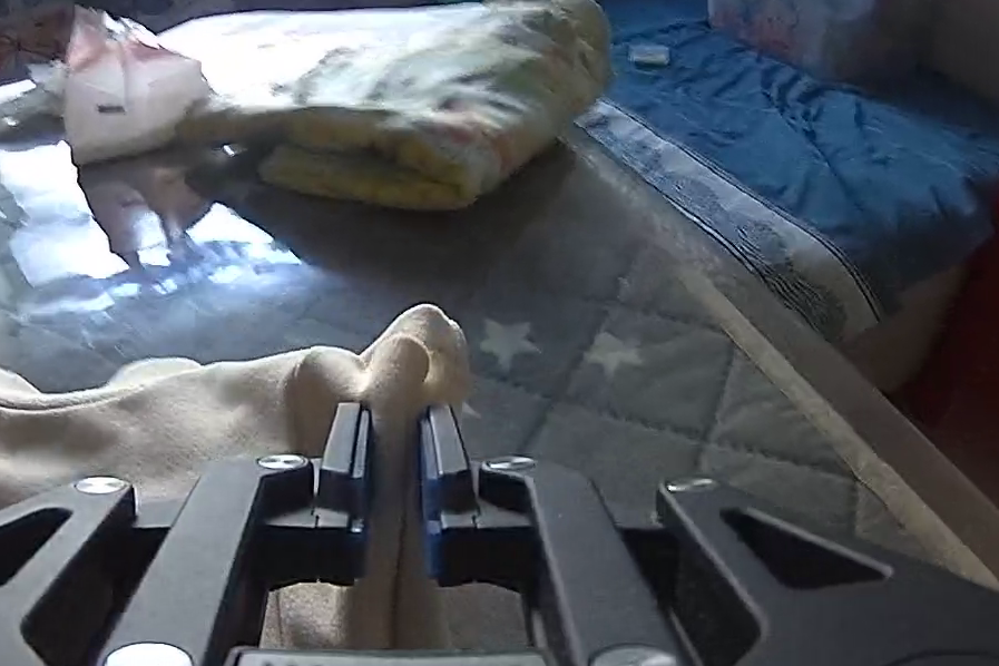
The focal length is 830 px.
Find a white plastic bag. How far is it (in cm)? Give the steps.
Position in the image: (127, 90)
Edge pixels: (117, 157), (147, 30)
Size in pixels = sqrt((147 - 117)**2 + (157 - 30)**2) = 130 px
True size ~ 7.3 cm
Depth = focal length * true size / size in pixels = 830 * 7.3 / 130 = 46.6 cm
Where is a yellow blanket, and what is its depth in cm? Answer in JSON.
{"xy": [412, 105], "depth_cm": 38.4}
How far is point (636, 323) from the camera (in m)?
0.283
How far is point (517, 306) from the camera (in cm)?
30.0
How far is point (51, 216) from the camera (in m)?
0.400
